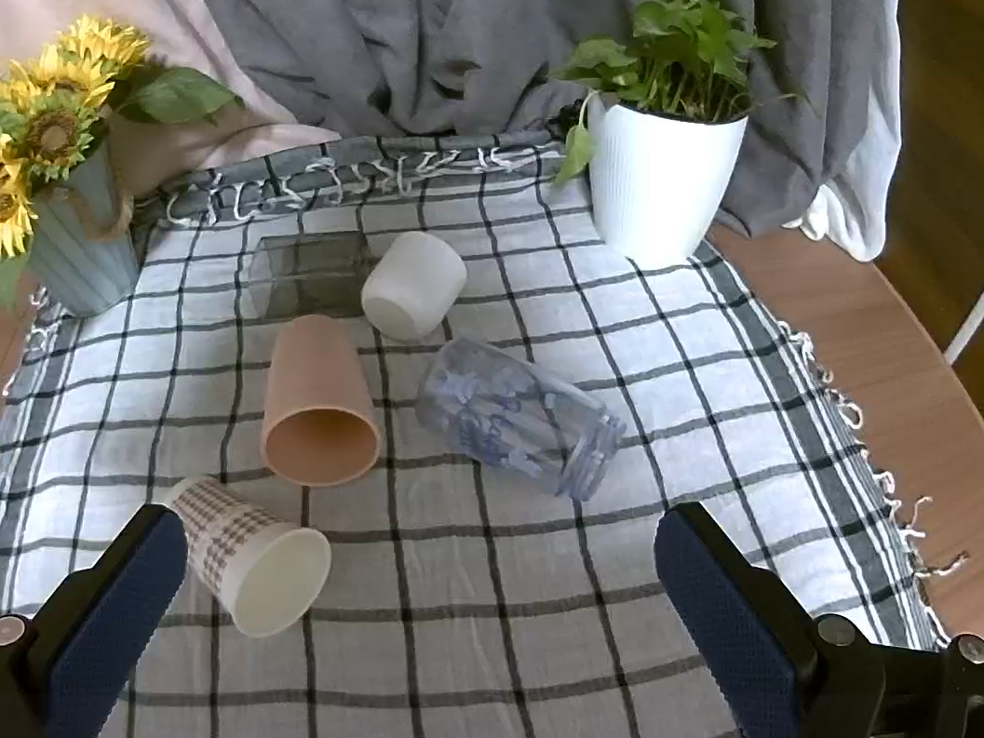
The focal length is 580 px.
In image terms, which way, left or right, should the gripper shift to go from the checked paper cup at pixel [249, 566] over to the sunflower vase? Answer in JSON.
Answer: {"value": "left"}
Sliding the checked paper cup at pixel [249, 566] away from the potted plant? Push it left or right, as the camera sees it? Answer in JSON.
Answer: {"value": "left"}
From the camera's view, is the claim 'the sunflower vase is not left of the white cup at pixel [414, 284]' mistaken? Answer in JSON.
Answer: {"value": "yes"}
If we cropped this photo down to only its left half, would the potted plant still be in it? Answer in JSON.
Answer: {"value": "no"}
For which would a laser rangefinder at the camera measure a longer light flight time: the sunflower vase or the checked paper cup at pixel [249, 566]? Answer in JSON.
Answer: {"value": "the sunflower vase"}
